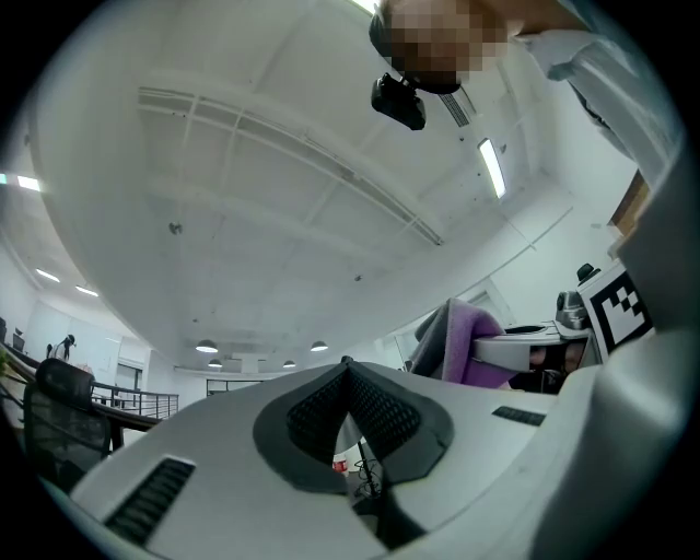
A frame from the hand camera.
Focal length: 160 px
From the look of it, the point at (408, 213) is 2.6 metres from the camera.
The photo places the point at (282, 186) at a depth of 2.1 metres.
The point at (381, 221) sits 3.0 metres from the camera.
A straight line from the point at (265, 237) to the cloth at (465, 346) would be 3.1 metres long.
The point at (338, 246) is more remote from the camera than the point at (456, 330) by 3.1 metres.
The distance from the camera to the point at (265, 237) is 2.7 metres.
